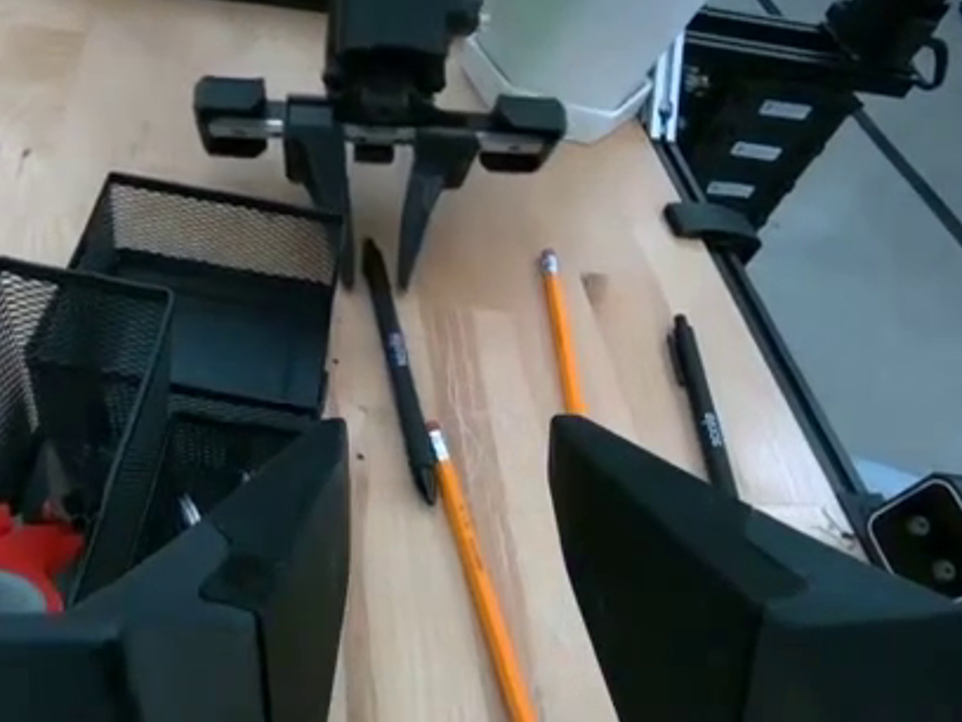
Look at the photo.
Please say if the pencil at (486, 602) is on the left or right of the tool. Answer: Right.
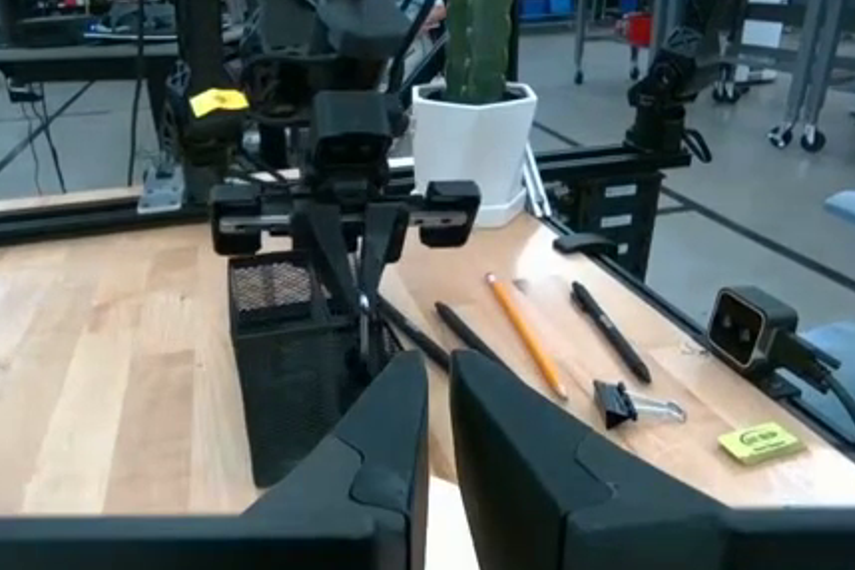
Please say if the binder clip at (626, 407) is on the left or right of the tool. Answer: Right.
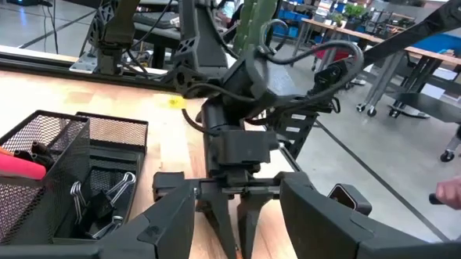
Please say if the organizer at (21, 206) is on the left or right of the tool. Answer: Left.
